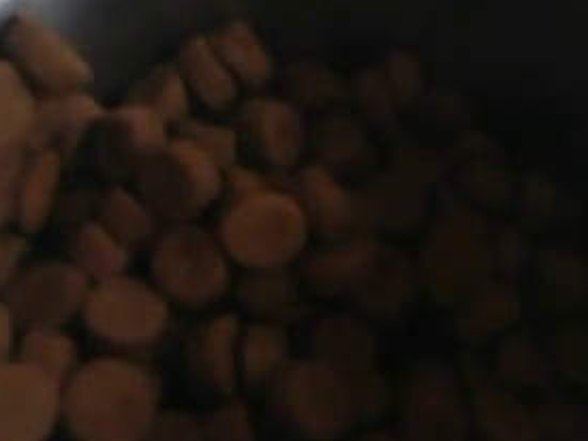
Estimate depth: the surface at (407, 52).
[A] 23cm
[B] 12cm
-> B
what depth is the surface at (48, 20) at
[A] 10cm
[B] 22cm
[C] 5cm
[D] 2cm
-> A
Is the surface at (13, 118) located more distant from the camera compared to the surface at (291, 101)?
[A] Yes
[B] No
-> B
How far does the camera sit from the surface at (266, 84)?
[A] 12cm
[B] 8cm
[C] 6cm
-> A
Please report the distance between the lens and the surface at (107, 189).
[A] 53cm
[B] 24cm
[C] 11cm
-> C
